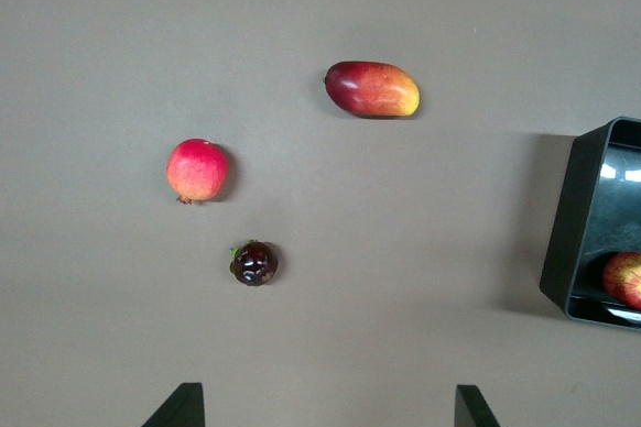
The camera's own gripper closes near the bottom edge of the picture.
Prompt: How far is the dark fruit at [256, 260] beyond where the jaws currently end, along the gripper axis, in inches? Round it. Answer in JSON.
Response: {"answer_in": 16}

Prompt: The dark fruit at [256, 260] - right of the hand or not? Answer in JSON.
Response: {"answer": false}

